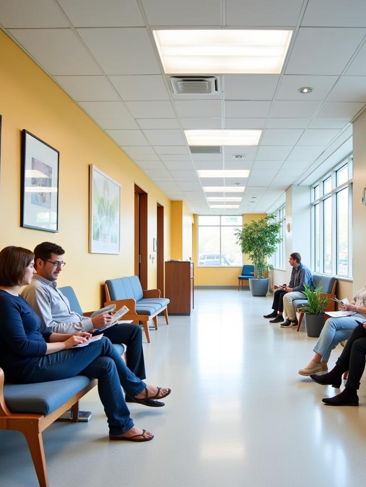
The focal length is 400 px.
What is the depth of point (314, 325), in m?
5.805
